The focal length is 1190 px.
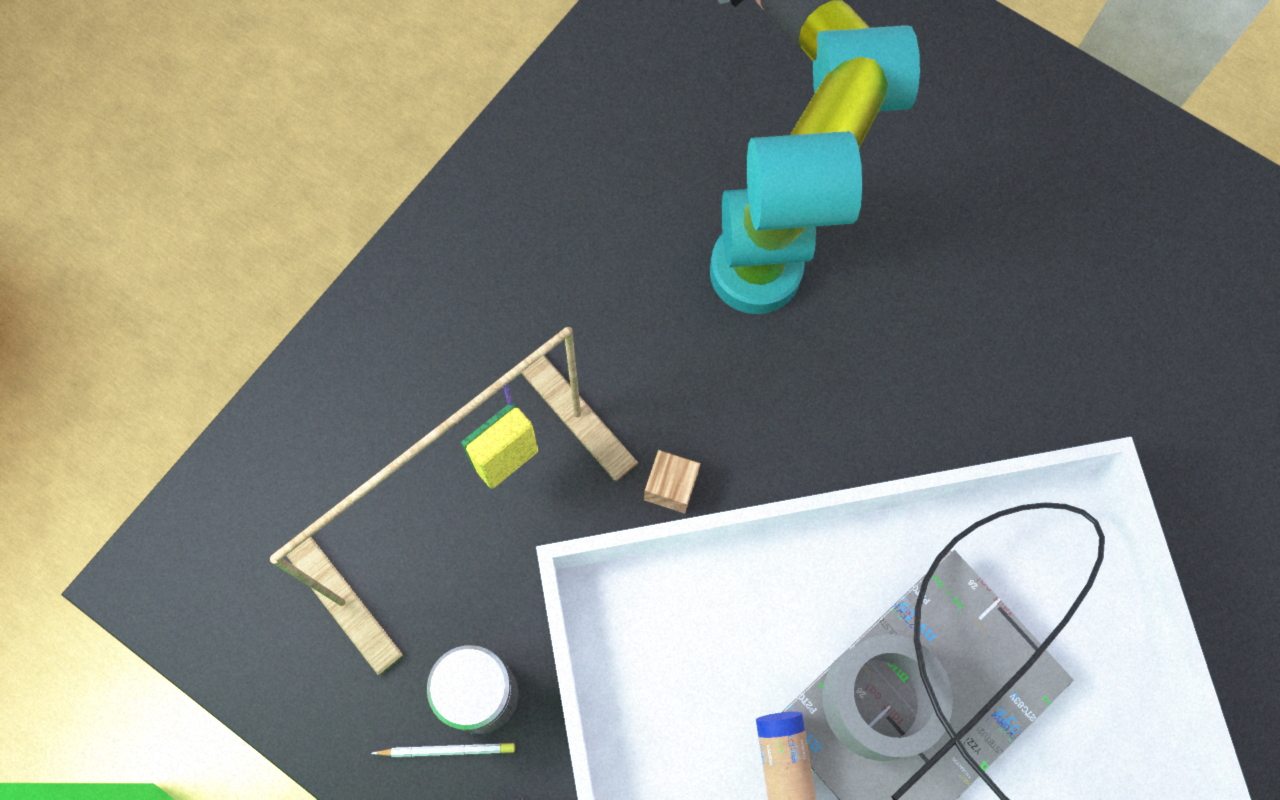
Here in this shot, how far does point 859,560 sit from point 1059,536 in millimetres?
210

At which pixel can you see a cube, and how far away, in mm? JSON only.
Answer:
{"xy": [671, 481], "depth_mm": 1191}

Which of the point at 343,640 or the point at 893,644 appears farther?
the point at 343,640

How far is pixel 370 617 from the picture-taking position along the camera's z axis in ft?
3.859

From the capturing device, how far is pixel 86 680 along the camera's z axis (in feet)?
6.025

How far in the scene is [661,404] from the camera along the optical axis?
1.262 metres

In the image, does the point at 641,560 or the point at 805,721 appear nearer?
the point at 805,721

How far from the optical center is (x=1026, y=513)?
1229mm

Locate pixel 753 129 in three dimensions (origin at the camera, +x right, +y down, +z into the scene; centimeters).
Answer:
(13.1, -31.2, 136.6)

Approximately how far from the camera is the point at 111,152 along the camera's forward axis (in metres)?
2.117

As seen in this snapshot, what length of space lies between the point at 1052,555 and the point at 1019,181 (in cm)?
43.1

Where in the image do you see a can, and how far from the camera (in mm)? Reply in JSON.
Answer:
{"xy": [472, 690], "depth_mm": 1061}

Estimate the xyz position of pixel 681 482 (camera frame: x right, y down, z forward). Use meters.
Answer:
(0.042, 0.083, 1.191)

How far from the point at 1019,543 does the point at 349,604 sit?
0.683m

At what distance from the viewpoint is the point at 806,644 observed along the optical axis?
1.184 m

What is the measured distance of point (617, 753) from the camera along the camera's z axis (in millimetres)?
1149

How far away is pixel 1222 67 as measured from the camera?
2.211 meters

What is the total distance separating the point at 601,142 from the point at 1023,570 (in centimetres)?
65.7

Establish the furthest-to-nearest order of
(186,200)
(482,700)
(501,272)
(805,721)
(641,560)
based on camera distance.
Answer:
(186,200) > (501,272) > (641,560) > (805,721) > (482,700)
